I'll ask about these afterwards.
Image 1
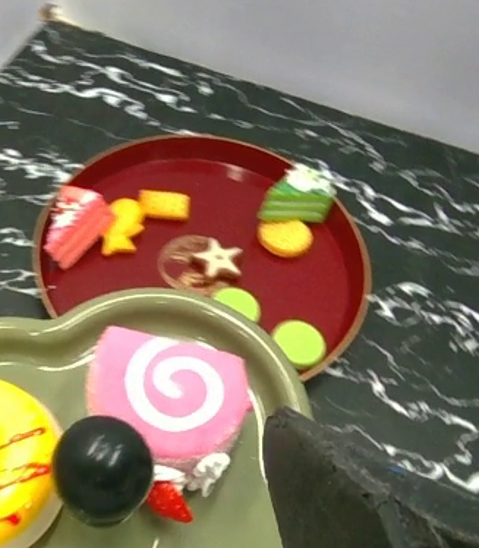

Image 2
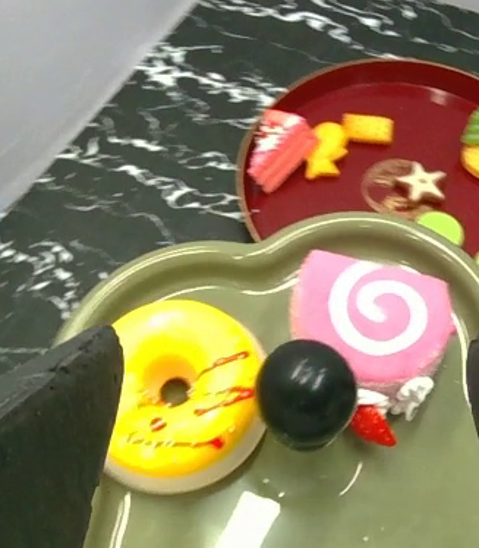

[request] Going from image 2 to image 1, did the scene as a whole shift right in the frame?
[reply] No
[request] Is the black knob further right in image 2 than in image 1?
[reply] Yes
